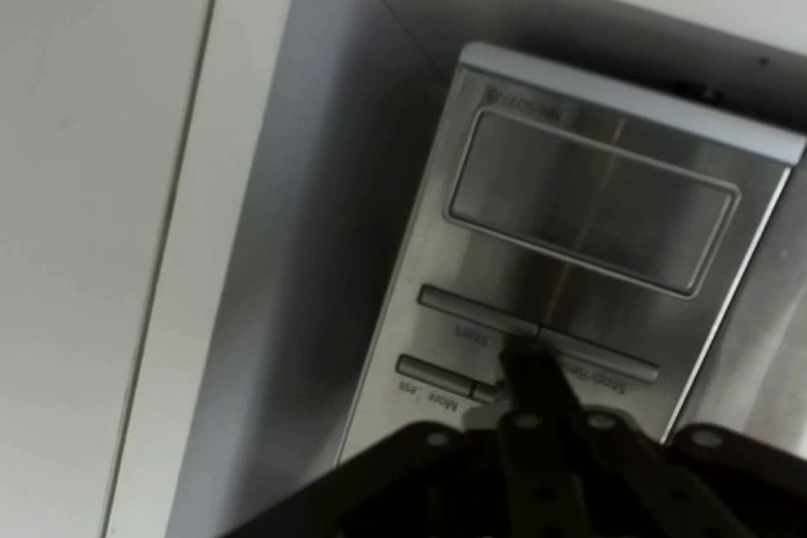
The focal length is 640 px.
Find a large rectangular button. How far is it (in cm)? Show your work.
Position in the image: (578, 348)
Edges: (539, 335), (657, 375)
Apparent size = sqrt((657 - 539)**2 + (375 - 335)**2) = 125 px
Actual size ~ 3.2 cm
Depth = focal length * actual size / apparent size = 640 * 3.2 / 125 = 16.4 cm
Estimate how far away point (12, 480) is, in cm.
20.1
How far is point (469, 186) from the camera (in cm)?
16.4
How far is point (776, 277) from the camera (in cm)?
15.8
